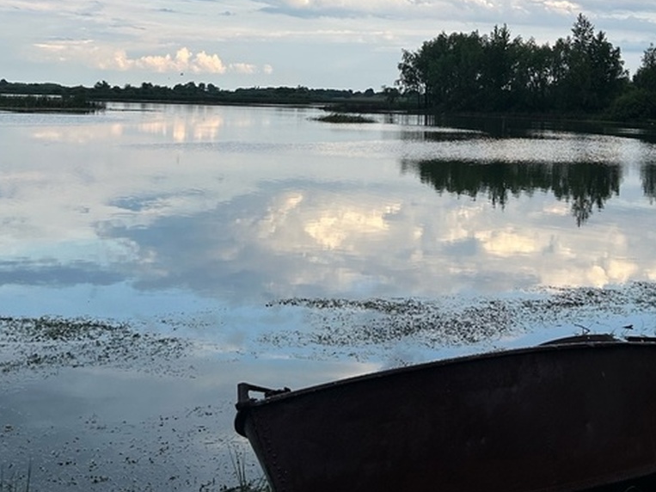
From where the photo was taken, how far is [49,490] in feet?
20.1

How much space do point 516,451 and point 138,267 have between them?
8970mm

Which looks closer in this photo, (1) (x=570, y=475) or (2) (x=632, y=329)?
(1) (x=570, y=475)

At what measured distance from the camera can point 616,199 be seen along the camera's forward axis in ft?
78.1

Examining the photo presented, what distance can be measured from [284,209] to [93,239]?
5.01m

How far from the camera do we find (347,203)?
2072 cm

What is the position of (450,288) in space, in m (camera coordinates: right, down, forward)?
(1.58, 0.55, 12.62)

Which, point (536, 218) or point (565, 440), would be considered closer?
point (565, 440)

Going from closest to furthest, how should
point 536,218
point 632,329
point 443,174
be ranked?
point 632,329 < point 536,218 < point 443,174

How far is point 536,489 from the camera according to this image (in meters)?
4.91

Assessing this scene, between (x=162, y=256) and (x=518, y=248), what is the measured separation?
5851 mm

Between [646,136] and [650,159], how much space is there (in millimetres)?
25228

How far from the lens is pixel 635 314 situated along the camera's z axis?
11.4 m

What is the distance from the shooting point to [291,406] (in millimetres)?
4804

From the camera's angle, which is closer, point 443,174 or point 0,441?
point 0,441

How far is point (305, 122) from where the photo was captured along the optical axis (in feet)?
229

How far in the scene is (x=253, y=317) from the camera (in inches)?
422

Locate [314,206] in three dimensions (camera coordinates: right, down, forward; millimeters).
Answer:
(-285, -825, 20051)

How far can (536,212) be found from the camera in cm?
2072

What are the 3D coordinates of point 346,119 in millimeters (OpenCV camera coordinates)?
(1446, -9732, 74675)

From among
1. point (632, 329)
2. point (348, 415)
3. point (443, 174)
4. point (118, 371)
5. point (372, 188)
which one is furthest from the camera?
point (443, 174)

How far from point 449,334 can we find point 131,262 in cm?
517

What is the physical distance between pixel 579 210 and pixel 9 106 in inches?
2283
